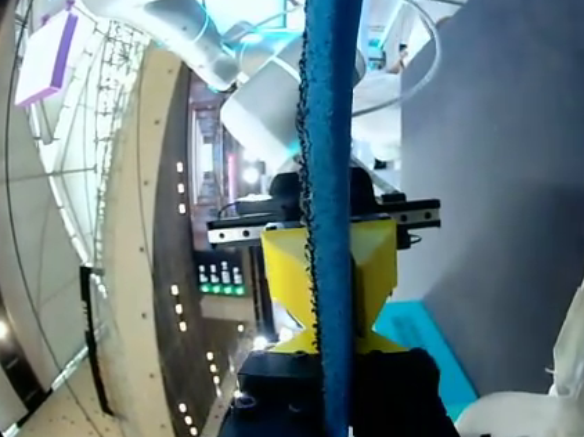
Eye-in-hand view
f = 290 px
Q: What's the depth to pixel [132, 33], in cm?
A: 439.1 centimeters.
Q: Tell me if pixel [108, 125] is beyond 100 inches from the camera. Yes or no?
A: Yes.
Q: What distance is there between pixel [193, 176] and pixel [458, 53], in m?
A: 6.713 meters.
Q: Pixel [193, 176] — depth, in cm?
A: 654.4 centimeters.
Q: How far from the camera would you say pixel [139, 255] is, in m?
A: 5.297 meters.
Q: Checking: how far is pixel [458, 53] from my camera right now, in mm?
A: 400 millimeters.
